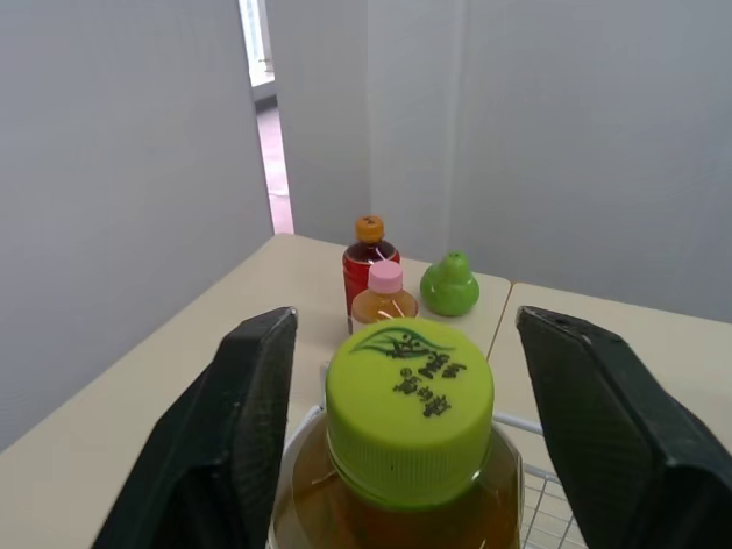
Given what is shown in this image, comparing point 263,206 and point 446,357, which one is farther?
point 263,206

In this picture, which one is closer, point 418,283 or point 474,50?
point 418,283

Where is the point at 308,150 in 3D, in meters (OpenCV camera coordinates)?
(-0.107, -0.234, 0.870)

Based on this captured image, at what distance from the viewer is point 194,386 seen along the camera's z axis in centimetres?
7.1

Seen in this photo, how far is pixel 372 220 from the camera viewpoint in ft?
1.582

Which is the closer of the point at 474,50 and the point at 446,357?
the point at 446,357

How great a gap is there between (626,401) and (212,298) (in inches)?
25.64

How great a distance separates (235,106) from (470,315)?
0.529 meters

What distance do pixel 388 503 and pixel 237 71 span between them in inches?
32.32

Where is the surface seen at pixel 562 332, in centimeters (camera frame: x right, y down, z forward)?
(3.6, 1.1, 8.3)

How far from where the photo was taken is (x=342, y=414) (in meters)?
0.072

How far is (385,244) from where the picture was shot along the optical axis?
0.488 meters

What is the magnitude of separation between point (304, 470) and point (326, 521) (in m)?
0.014

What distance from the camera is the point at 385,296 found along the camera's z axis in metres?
0.408

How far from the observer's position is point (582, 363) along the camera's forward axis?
7.5cm

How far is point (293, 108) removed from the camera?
2.773ft

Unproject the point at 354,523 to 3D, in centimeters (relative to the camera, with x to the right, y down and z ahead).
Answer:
(-0.2, 4.3, 7.9)

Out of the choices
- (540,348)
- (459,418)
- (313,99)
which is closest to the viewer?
(459,418)

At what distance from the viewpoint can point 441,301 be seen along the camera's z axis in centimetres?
56.3

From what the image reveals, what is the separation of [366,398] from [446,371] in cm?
1.4

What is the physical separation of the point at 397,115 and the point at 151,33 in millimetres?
422

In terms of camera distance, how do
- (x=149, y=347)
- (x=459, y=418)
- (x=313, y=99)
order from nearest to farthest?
1. (x=459, y=418)
2. (x=149, y=347)
3. (x=313, y=99)

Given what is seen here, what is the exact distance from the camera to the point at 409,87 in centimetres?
86.2
